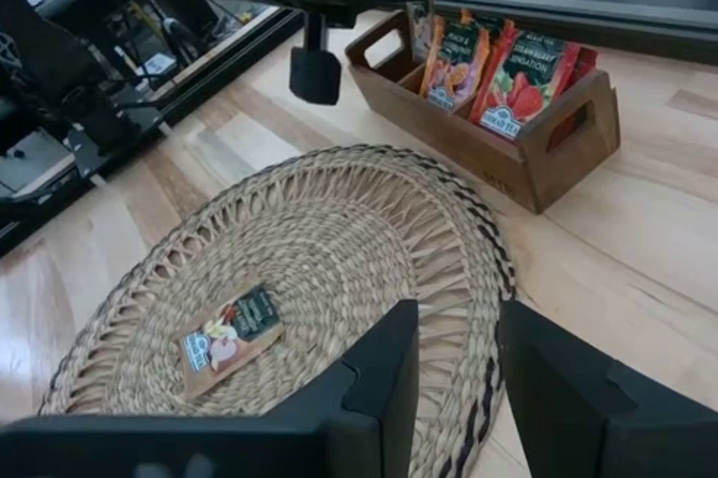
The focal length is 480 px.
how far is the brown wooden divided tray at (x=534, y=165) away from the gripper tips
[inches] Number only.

7.6

